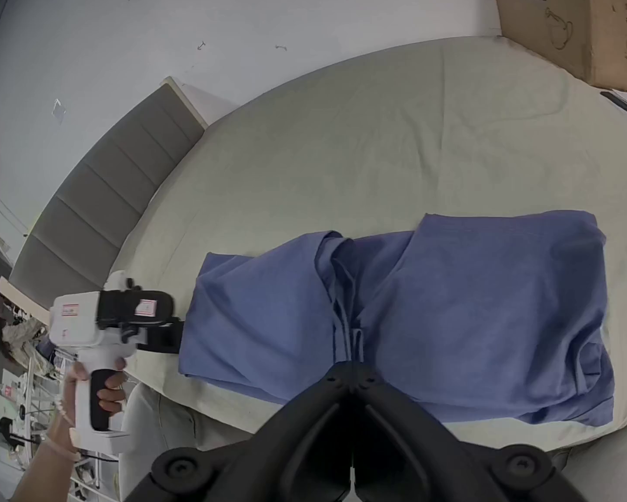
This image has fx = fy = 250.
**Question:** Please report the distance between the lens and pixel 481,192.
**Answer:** 0.221 metres

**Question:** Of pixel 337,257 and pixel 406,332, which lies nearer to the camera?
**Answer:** pixel 406,332

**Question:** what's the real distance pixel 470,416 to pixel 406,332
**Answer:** 0.079 metres

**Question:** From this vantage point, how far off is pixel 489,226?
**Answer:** 0.180 metres

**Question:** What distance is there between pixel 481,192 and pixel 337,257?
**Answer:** 0.172 metres

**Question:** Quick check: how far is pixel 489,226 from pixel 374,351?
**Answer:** 0.148 metres

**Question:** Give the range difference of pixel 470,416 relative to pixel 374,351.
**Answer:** -0.054 metres

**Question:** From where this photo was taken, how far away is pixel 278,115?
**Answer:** 0.655 metres

